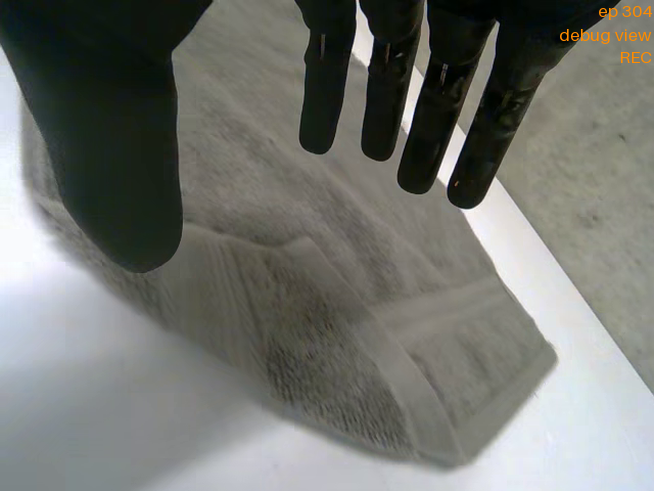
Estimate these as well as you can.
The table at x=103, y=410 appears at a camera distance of 13.9 centimeters.
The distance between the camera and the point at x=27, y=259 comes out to 15.2 centimeters.
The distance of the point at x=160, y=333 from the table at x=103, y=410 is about 3.5 centimeters.
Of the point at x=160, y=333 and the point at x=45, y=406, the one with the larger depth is the point at x=160, y=333.
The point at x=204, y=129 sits 25.0 centimeters from the camera.
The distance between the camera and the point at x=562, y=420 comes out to 33.3 centimeters.
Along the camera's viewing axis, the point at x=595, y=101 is 58.1 centimeters out.
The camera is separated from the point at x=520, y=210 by 65.7 centimeters.
